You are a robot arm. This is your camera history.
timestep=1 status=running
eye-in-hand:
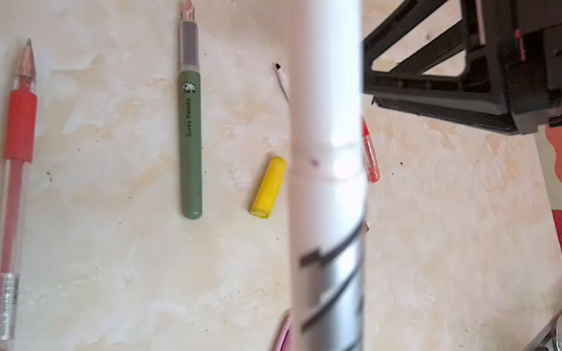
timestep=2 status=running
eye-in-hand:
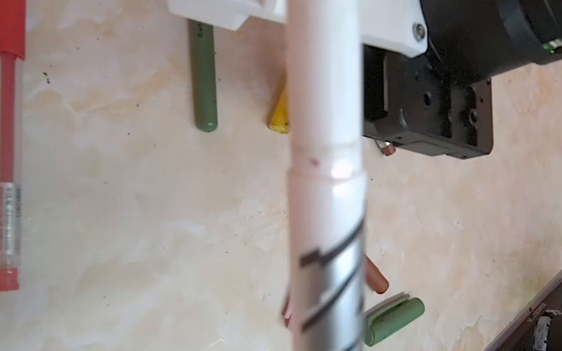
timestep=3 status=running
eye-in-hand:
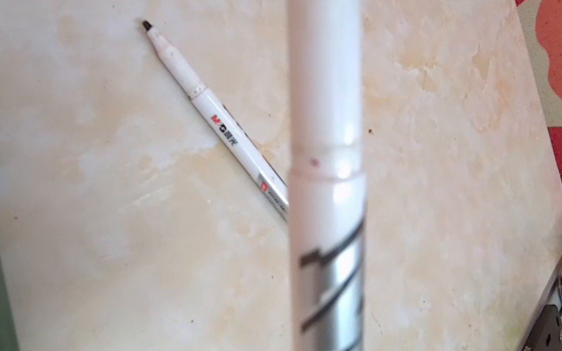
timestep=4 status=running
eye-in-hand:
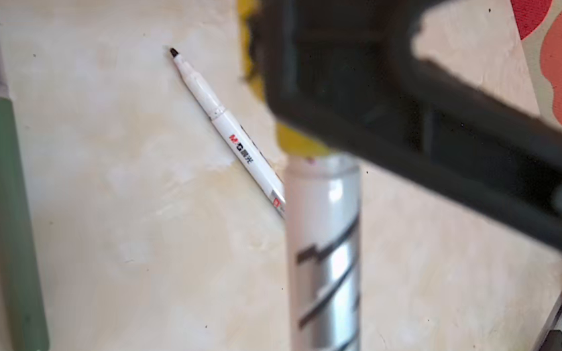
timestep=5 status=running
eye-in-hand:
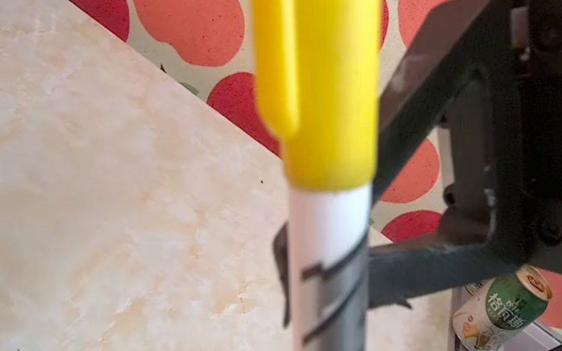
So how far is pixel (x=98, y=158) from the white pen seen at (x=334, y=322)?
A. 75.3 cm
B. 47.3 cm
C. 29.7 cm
B
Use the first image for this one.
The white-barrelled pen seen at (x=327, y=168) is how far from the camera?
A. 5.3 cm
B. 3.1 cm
A
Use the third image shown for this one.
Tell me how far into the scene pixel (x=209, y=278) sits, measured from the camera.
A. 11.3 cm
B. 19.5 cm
B
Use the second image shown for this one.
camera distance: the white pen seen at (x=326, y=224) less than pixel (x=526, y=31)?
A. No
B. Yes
B
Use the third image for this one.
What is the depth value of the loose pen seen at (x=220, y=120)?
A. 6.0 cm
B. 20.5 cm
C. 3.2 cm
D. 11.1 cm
B
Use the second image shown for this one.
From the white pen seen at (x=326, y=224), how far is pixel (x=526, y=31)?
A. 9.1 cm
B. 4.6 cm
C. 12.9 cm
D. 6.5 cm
C
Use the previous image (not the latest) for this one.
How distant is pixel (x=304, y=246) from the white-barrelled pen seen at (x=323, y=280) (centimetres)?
0.5 cm
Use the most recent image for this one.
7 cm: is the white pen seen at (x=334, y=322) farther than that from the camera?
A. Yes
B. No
B
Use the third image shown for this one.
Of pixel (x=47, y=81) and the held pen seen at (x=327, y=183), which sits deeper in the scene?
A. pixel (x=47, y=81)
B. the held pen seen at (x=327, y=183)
A
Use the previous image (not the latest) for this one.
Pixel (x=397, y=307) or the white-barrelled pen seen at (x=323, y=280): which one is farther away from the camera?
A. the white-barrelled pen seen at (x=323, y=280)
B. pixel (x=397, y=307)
B
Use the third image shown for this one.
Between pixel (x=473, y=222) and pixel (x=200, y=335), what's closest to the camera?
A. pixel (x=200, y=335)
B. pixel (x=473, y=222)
A
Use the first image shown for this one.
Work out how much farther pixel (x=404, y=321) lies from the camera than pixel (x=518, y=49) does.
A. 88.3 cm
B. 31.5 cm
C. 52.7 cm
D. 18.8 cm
D
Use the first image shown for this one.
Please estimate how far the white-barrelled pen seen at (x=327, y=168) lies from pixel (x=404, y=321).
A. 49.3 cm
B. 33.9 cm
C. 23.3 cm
B
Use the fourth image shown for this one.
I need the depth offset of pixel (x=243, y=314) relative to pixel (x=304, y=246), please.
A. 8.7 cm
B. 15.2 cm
B
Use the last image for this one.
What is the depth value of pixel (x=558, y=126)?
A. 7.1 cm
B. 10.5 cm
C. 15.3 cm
B
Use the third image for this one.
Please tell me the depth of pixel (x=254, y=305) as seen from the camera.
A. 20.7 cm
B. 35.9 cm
A
